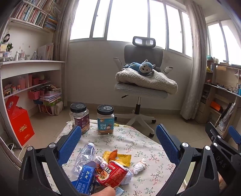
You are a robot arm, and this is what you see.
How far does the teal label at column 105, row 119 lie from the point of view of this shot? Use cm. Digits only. 48.2
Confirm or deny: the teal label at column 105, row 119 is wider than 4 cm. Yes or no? Yes
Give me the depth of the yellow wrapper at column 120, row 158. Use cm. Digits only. 35.7
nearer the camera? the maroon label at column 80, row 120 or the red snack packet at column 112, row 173 red snack packet
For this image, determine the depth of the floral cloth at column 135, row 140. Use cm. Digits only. 49.3
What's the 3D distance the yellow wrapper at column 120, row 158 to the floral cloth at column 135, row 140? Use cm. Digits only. 16.5
